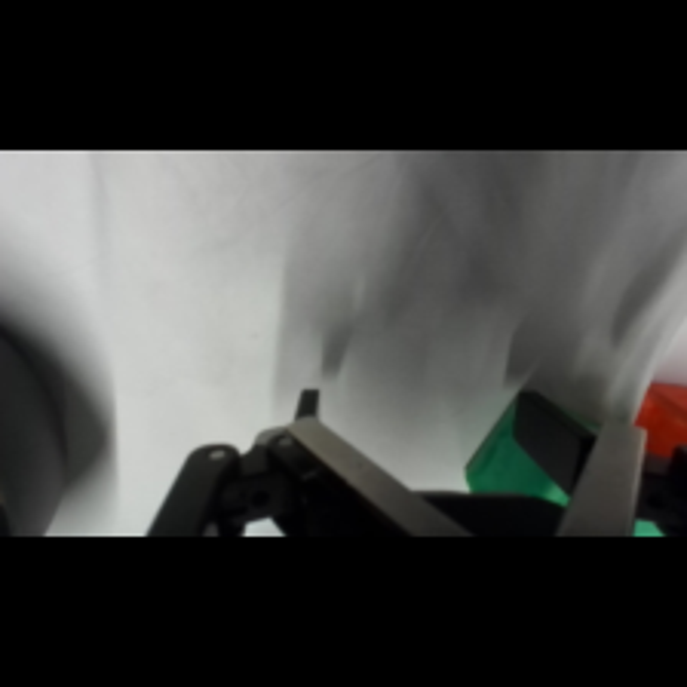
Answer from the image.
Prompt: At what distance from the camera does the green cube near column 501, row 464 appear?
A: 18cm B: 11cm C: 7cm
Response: A

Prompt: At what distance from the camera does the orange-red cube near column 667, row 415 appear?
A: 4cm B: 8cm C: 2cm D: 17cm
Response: D

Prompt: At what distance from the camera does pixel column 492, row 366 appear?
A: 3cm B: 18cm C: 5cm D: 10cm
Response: B

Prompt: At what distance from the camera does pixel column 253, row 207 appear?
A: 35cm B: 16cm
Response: B

